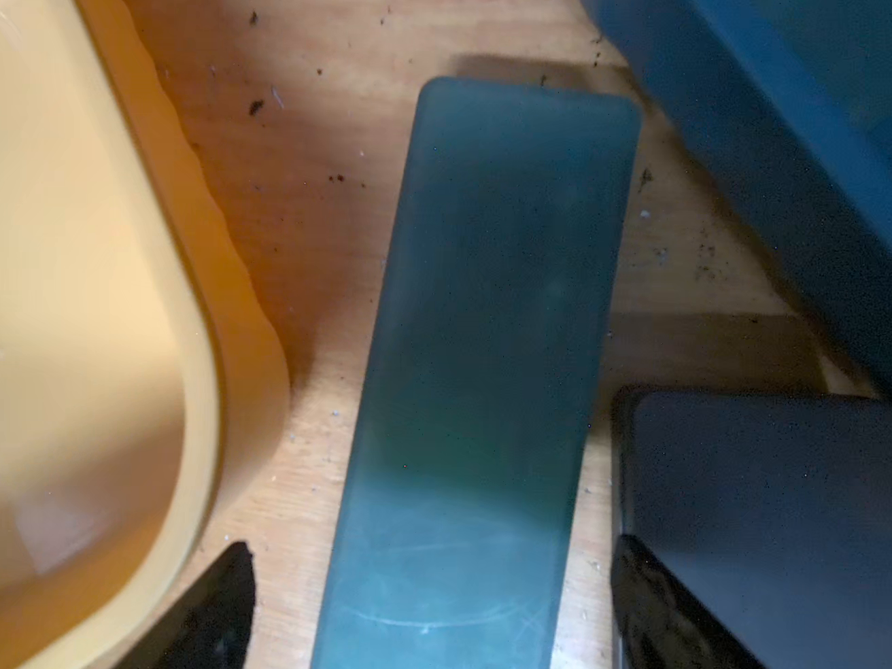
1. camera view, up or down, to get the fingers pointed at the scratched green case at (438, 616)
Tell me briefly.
Looks like down.
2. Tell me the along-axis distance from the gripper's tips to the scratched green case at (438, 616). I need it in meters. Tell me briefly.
0.013 m ahead.
